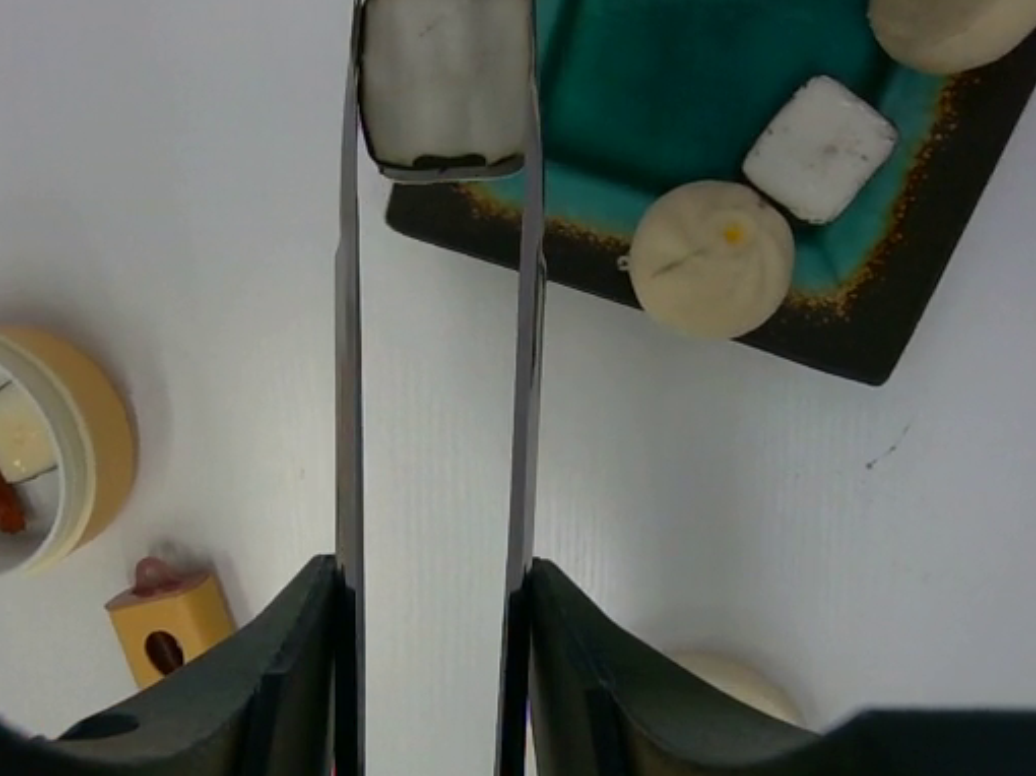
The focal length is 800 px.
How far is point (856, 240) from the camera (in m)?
0.30
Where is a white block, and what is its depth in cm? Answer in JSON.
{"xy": [815, 155], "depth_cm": 27.7}
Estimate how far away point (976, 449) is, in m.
0.32
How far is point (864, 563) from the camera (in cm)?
34.1
